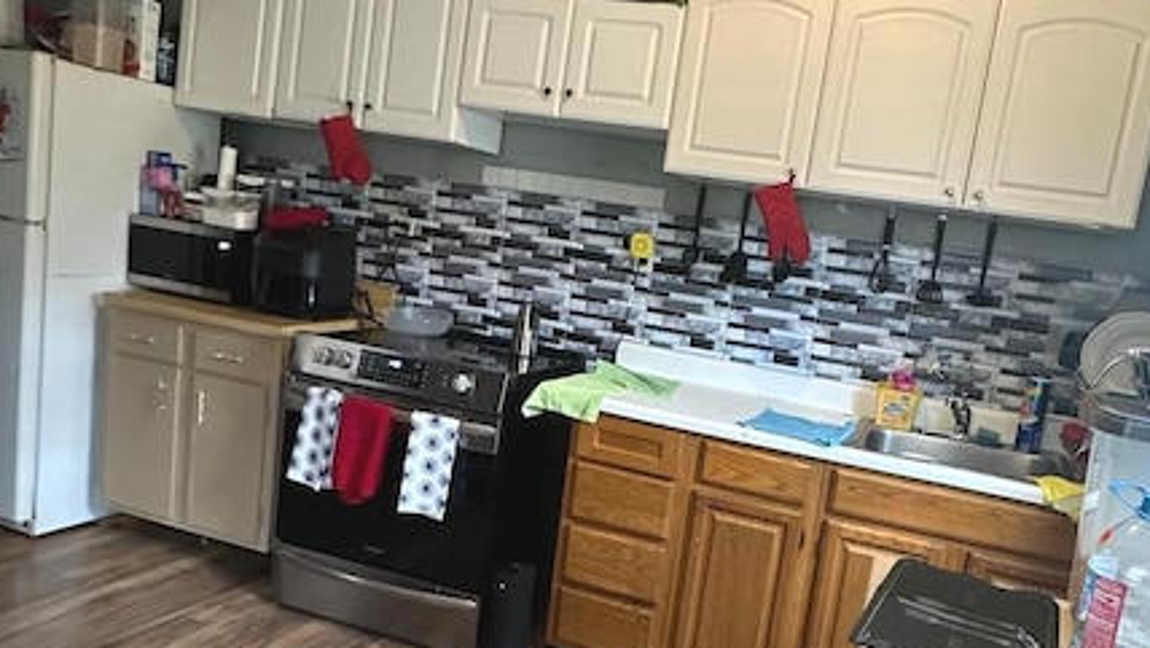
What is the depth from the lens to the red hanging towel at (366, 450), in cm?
281.2
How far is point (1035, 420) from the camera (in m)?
2.824
